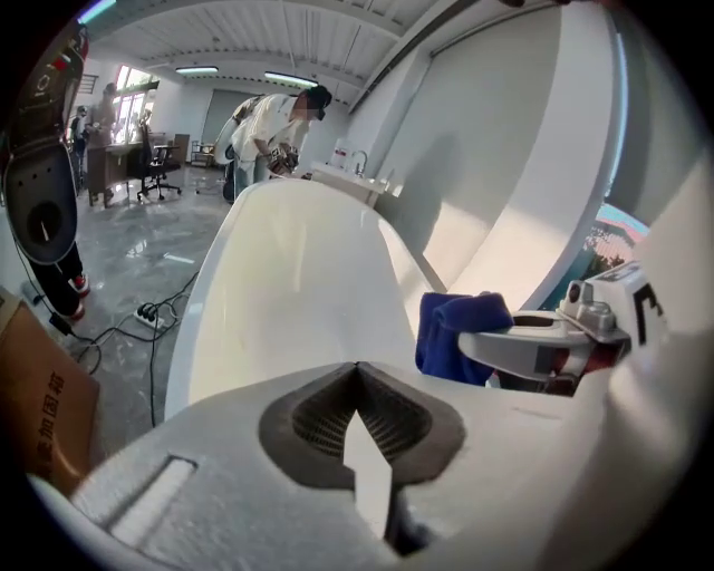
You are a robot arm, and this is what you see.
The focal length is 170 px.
[request] how far away is the cloth @ (442,336) from the camera in this shot
Use a full sentence.
[reply] From where the picture was taken, the cloth @ (442,336) is about 0.123 m away.
[request] Can you estimate how far pixel (264,211) is from the cloth @ (442,336)? Use a full sentence.
[reply] The direct distance between the cloth @ (442,336) and pixel (264,211) works out to 0.718 m.
[request] What's the depth of pixel (379,138) in this frame? Use a full sentence.
[reply] The camera sees pixel (379,138) at a depth of 1.342 m.
[request] is pixel (387,348) behind pixel (331,251) depth-wise
[reply] No
[request] At what distance from the camera does pixel (296,156) appear? Use a full sentence.
[reply] From the viewpoint of this photo, pixel (296,156) is 1.024 m away.
[request] checking depth order, pixel (281,342) or pixel (398,162) nearer the camera? Use a full sentence.
[reply] Looking at pixel (281,342) and pixel (398,162), the camera sits closer to pixel (281,342).
